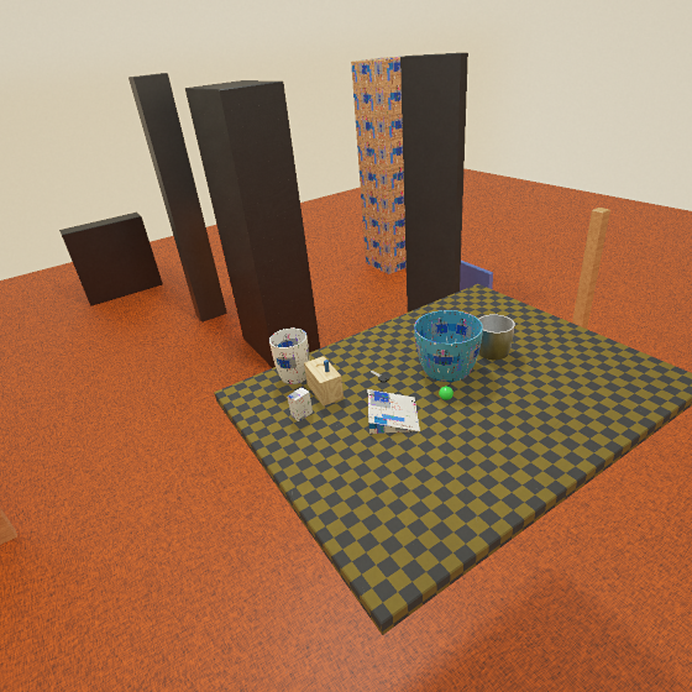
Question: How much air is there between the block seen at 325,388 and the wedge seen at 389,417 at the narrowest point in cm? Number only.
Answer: 5.3

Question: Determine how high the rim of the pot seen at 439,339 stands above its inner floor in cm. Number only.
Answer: 10.4

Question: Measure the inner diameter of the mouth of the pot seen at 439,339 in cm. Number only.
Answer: 13.7

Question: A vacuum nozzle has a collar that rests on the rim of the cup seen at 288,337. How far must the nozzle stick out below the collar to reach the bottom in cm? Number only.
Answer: 10.1

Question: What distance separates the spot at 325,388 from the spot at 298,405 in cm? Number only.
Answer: 7.0

